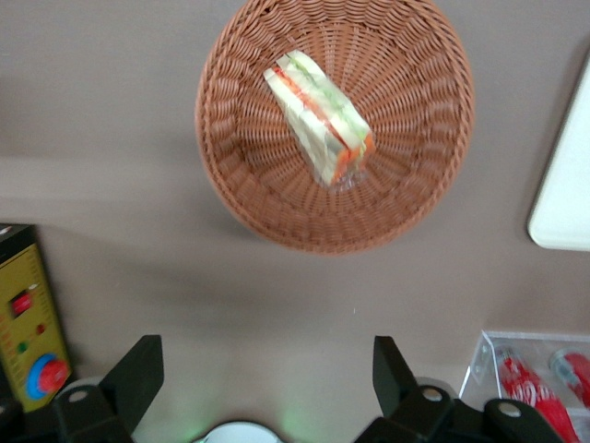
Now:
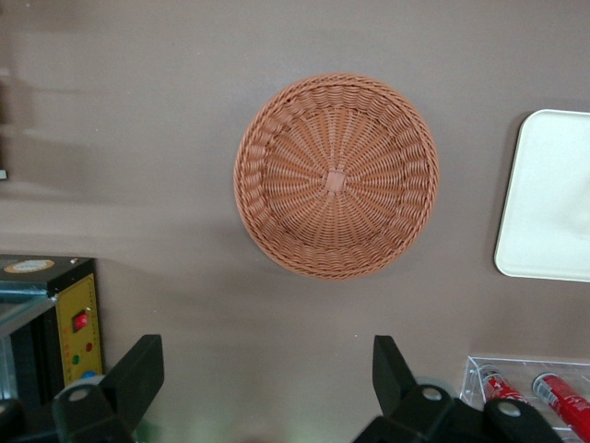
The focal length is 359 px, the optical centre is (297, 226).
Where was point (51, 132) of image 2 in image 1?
out of view
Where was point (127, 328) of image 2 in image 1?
[87, 303]
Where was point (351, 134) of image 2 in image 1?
[356, 61]
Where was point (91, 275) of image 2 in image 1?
[32, 246]
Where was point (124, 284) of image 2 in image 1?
[77, 255]
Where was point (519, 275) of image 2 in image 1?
[556, 247]
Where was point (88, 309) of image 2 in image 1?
[32, 287]
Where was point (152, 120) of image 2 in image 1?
[81, 41]
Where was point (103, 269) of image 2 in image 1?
[48, 237]
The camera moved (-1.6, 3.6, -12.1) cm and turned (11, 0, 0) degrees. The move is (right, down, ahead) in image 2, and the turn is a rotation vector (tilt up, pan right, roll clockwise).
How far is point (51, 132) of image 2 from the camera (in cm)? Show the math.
In image 1: out of view, so can't triangulate
Depth by eye ≈ 54.8 cm
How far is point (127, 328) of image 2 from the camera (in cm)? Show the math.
In image 1: (87, 303)
Lens distortion: small
Corrected for the turn = (87, 303) rotated by (-11, 0, 0) degrees = (74, 379)
Parallax in x = 74 − 127 = -53 px
Pixels from centre = 74 − 297 = -223 px
Depth = (focal length × move right − pixels from centre × move ahead) / parallax = (359 × (-1.6) − (-223) × (-12.1)) / (-53) = (-574.4 − 2698.3) / (-53) = -3272.7 / (-53) = 61.7 cm
